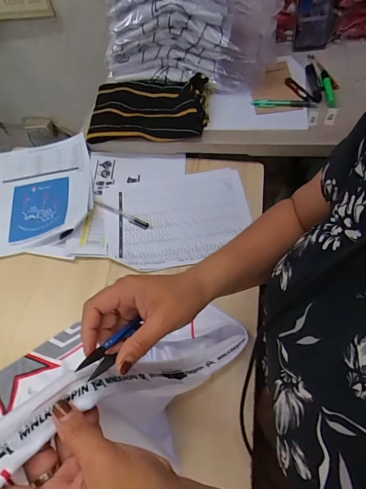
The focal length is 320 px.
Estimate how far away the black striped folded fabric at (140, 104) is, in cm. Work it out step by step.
Edge pixels: (90, 117), (207, 104)
Actual size parallel to the image plane: about 26.5 cm
Size in the image = sqrt((207 - 90)^2 + (117 - 104)^2) = 118 px
Depth = focal length * actual size / size in the image = 320 * 26.5 / 118 = 71.9 cm
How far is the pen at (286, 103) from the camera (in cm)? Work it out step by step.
Edge pixels: (252, 104), (314, 104)
Actual size parallel to the image plane: about 13.9 cm
Size in the image = 314 - 252 = 62 px
Depth = focal length * actual size / size in the image = 320 * 13.9 / 62 = 71.7 cm
